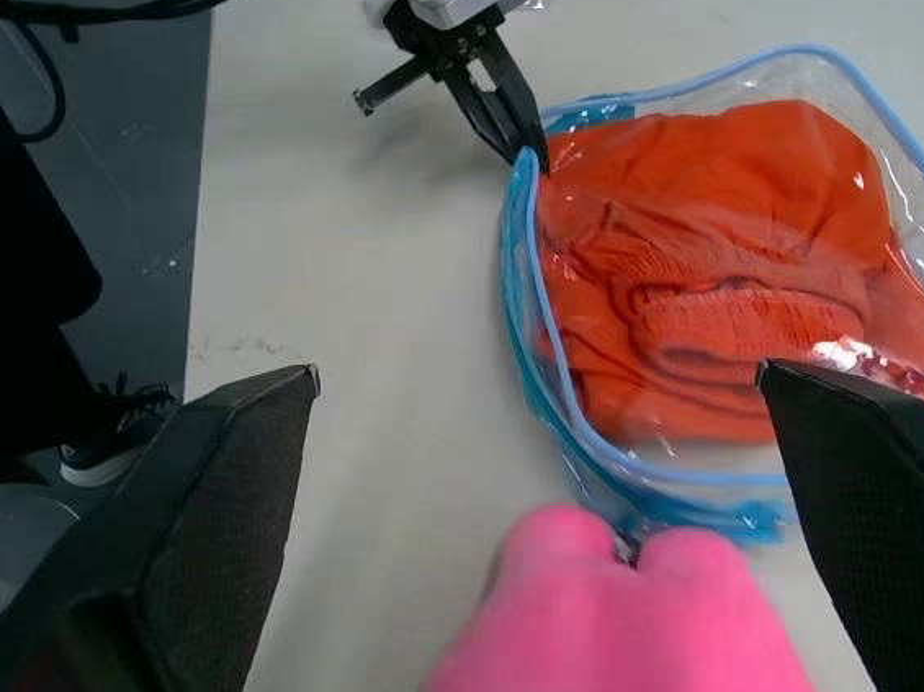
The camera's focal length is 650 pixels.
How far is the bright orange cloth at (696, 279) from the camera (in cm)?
28.8
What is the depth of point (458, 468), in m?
0.247
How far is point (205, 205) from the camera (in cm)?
34.5
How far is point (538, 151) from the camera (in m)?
0.311
